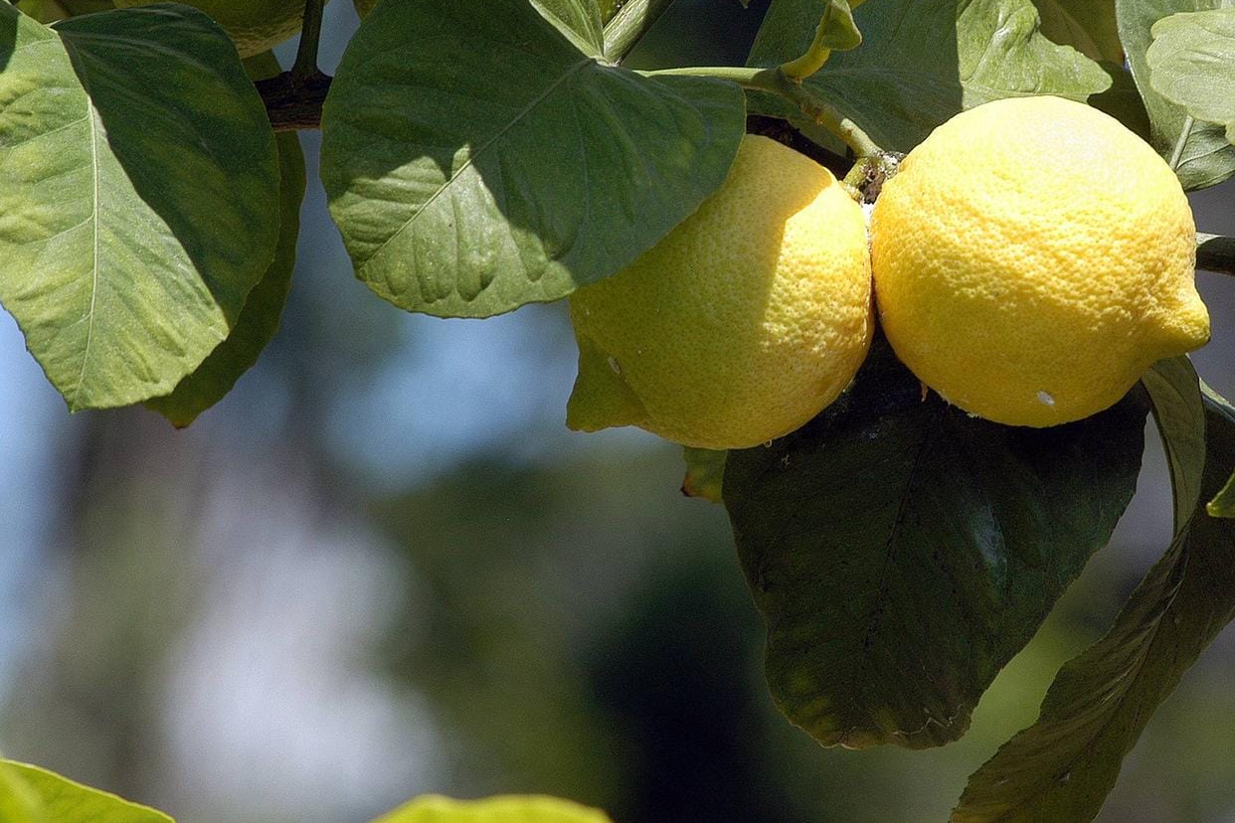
What's the real length of the pair of lemon located at x=941, y=268, longest dimension?
=> 13.5 cm.
How far away does the green leaf located at x=106, y=181 sit from the point where this was shot?
=> 42.3 cm.
How far is the pair of lemon located at x=941, y=268 from the green leaf located at x=106, y=181?
=> 17.6 cm.
